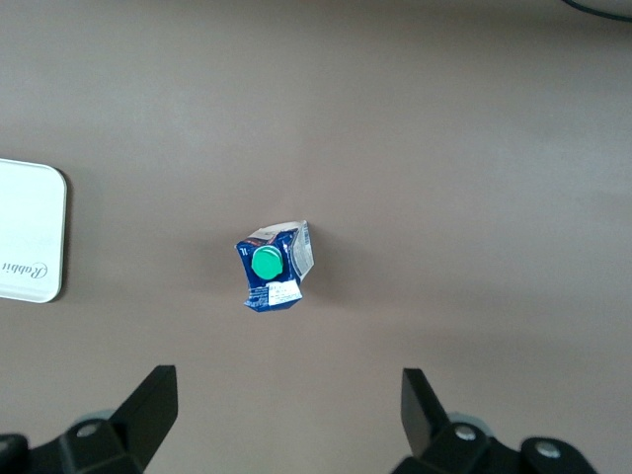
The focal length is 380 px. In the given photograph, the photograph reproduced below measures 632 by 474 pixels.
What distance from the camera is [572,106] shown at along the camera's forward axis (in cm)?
54.1

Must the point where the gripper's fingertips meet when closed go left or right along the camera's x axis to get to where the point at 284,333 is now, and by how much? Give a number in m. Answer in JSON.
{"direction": "left", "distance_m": 0.042}

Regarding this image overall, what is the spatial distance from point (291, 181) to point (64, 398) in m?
0.529

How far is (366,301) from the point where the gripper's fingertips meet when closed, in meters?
0.438

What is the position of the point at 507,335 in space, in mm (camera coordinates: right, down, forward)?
(292, 150, 588)

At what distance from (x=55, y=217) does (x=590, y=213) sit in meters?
0.813

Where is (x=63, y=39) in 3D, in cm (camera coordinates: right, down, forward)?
(-37.8, -29.5, 56.2)

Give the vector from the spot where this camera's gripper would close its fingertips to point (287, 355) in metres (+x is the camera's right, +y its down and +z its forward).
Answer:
(-0.038, 0.128, 0.445)

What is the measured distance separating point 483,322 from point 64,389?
69.3 cm

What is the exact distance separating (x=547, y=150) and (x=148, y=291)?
2.107 ft

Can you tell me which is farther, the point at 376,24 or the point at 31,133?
the point at 31,133

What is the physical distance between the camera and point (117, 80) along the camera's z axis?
566mm

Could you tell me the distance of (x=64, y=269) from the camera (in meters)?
0.607

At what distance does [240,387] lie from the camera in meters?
0.620

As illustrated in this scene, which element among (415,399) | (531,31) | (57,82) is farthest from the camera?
(57,82)

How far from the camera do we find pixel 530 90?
1.775 feet

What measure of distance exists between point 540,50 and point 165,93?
544mm

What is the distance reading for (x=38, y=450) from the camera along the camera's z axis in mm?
104

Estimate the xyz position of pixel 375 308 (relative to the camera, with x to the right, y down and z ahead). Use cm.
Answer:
(8.9, 10.9, 59.2)

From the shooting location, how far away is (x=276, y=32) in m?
0.547

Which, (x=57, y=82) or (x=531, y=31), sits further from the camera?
(x=57, y=82)

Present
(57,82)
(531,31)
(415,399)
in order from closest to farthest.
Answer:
1. (415,399)
2. (531,31)
3. (57,82)

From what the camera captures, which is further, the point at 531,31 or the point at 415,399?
the point at 531,31

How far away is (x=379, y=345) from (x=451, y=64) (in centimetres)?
43.0

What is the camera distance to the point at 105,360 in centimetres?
62.5

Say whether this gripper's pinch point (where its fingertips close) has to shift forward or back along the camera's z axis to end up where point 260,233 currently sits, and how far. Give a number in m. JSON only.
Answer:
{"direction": "forward", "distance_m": 0.381}

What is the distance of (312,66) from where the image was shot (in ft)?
1.808
